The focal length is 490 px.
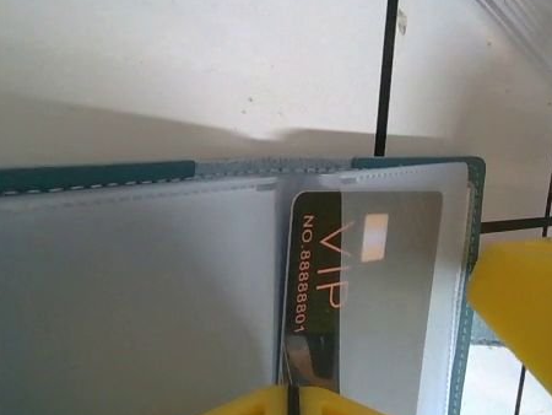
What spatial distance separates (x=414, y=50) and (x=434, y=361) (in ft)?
0.27

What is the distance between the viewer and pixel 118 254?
0.07 meters

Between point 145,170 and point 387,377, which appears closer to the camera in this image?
point 145,170

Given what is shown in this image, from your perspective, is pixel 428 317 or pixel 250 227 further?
pixel 428 317

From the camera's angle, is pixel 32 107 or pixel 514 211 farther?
pixel 514 211

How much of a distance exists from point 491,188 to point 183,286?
12.3 centimetres

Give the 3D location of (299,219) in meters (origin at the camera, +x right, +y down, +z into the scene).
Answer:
(0.004, 0.002, 0.086)

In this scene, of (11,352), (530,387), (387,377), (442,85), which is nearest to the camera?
(11,352)

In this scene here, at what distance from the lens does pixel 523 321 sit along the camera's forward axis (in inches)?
4.22

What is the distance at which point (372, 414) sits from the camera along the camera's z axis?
0.08 meters

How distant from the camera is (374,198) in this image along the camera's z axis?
100 millimetres

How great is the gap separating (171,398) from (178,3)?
0.07 metres

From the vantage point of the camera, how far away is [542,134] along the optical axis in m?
0.17

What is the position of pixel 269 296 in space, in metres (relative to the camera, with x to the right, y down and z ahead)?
(-0.001, 0.016, 0.085)

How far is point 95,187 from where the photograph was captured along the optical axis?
0.223 feet

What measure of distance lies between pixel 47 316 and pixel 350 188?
0.06 metres

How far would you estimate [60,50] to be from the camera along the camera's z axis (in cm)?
8.0

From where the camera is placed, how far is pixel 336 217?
93mm

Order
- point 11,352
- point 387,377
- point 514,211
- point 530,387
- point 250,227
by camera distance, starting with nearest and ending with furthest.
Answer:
point 11,352 < point 250,227 < point 387,377 < point 514,211 < point 530,387

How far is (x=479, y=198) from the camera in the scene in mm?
143

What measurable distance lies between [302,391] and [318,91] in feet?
0.21

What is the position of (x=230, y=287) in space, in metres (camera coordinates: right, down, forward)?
(-0.008, 0.013, 0.079)

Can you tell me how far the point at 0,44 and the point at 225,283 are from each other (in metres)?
0.05
